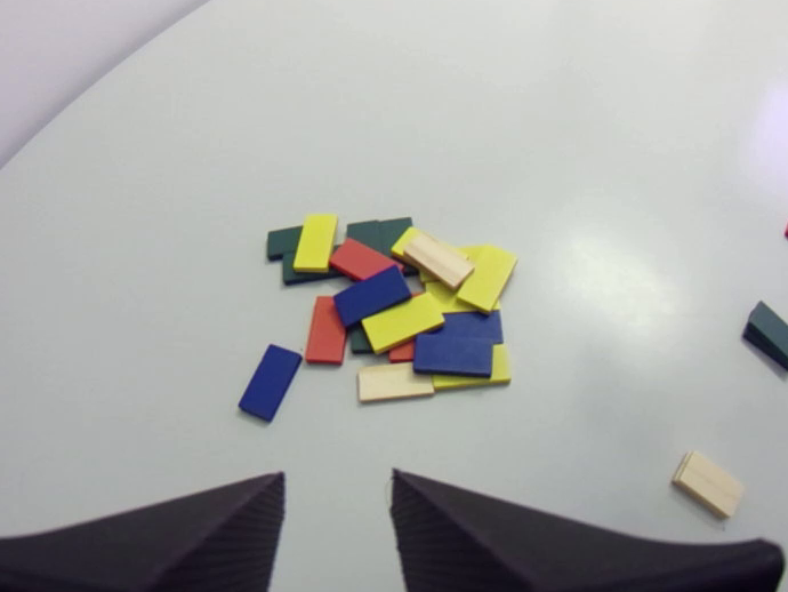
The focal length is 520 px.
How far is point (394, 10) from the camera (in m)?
0.45
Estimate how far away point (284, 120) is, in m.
0.40
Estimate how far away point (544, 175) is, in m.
0.32
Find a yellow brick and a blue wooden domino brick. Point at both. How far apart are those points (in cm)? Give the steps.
Yellow brick: at (318, 232), depth ≈ 32.4 cm
Blue wooden domino brick: at (278, 369), depth ≈ 29.6 cm
Difference in the image plane ≈ 8.8 cm
Depth difference = 32.4 - 29.6 = 2.8 cm
Total distance = sqrt(difference in the image plane^2 + depth difference^2) = sqrt(8.8^2 + 2.8^2) = 9.2 cm
